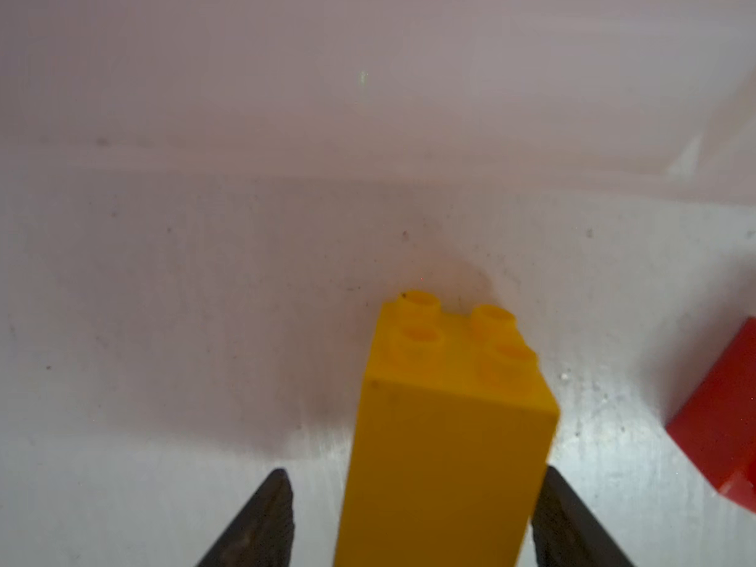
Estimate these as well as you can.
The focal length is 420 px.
From the fingertips, the distance to the yellow brick @ <458, 411> comes to 42 millimeters.
